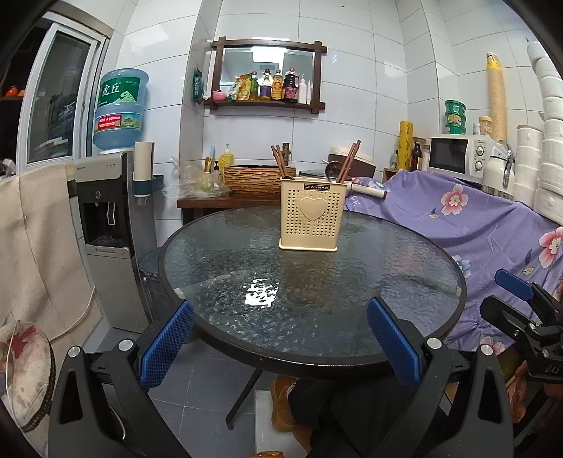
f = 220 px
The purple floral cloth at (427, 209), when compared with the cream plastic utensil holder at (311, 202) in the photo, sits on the right.
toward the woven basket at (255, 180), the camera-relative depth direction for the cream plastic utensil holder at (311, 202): farther
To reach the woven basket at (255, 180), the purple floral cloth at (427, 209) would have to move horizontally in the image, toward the left.
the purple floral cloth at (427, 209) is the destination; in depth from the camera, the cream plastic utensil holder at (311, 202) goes farther
